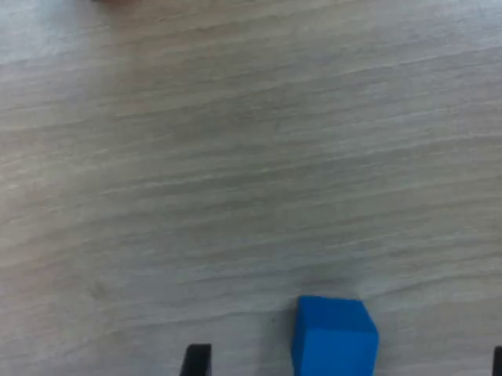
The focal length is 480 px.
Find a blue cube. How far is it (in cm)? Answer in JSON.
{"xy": [335, 342], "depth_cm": 16.0}
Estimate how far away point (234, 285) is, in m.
0.186
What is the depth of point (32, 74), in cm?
16.9
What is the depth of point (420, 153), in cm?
17.5
